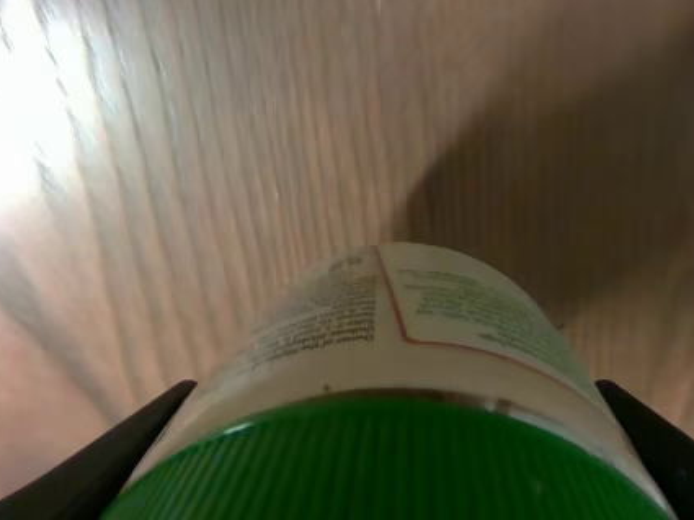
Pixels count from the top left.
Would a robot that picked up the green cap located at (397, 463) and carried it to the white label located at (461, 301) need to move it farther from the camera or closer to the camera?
farther
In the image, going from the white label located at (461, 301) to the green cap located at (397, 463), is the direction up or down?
down
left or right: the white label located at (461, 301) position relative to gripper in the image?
right
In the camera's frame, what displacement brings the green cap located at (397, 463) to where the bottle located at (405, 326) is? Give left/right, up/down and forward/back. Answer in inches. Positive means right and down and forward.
+0.1, -0.4, +0.8
